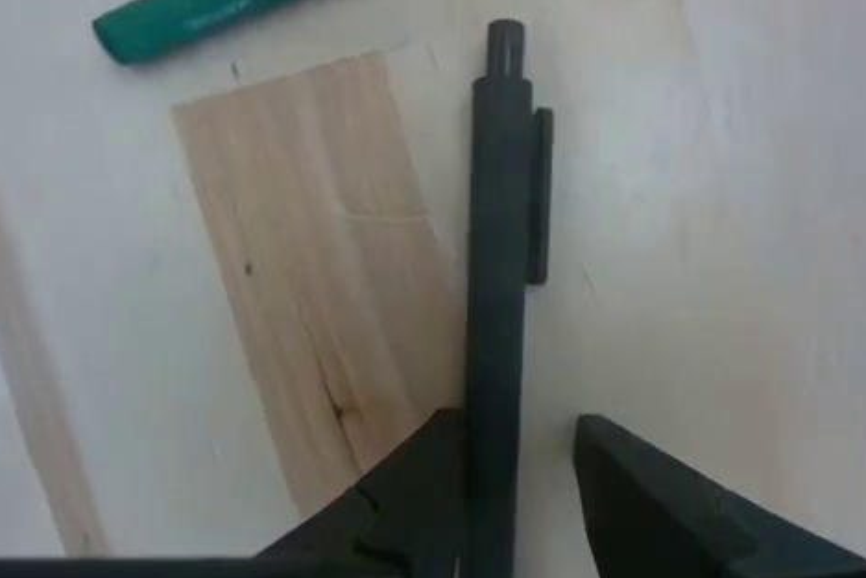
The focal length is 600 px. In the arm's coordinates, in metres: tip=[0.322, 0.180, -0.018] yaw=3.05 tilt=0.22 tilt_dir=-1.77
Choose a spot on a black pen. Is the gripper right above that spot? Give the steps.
Black pen: pixel (495, 274)
Spot straight below the gripper: (523, 433)
Gap right in the picture ≈ -0.006 m
Gap up in the picture ≈ 0.030 m
Picture right, in the arm's axes = (cos(yaw), sin(yaw)) = (cos(3.05), sin(3.05)) = (-0.996, 0.091)
Picture up, in the arm's axes = (-sin(yaw), cos(yaw)) = (-0.091, -0.996)
Move = gap right × picture right + gap up × picture up = -0.006 × (-0.996, 0.091) + 0.030 × (-0.091, -0.996) = (0.003, -0.030) m
Goal = tip + move = (0.322, 0.180) + (0.003, -0.030) = (0.325, 0.150) m
Length of the move = √(0.003² + (-0.030)²) = 0.030 m
Lined up (within 0.02 m)? 0.030 ≥ 0.02, so no
